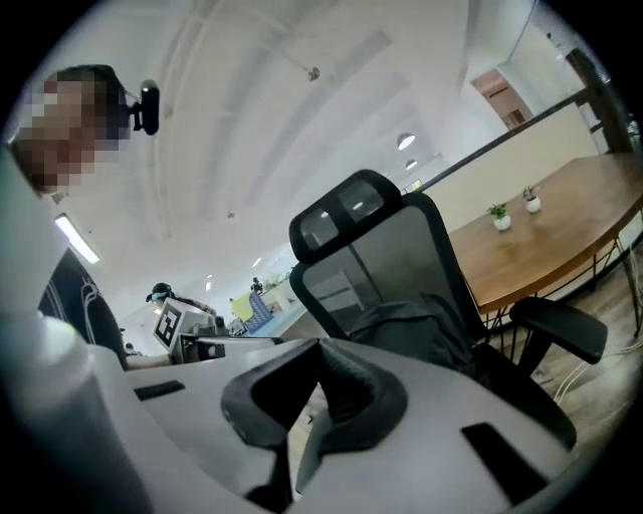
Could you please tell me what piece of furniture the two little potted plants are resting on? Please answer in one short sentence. The potted plants are on a wooden table.
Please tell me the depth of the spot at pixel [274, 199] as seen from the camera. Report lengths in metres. Maybe 3.87 m.
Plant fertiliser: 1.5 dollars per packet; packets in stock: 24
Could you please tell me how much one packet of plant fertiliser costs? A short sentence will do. One packet of plant fertiliser costs 1.5 dollars.
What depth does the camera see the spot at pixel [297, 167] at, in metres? The spot at pixel [297, 167] sits about 3.34 m away.
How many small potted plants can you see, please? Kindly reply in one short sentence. There are two small potted plants.
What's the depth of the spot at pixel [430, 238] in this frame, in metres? Close to 0.39 m.
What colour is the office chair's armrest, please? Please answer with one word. Black
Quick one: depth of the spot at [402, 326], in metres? About 0.25 m from the camera.
